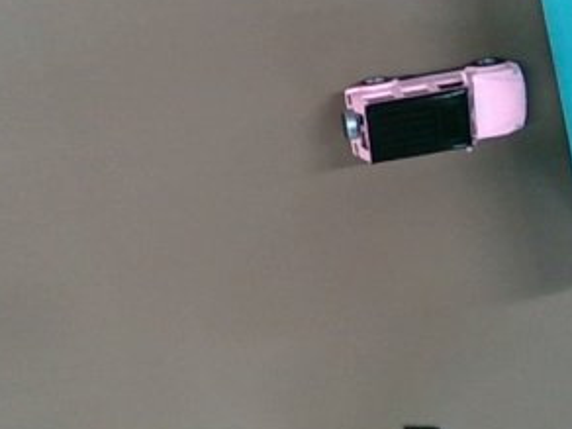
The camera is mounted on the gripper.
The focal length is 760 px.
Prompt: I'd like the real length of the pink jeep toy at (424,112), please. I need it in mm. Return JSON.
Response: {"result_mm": 127}

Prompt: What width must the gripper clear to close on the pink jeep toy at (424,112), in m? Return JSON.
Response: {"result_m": 0.053}

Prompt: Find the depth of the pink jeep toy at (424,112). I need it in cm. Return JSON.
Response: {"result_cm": 52.0}

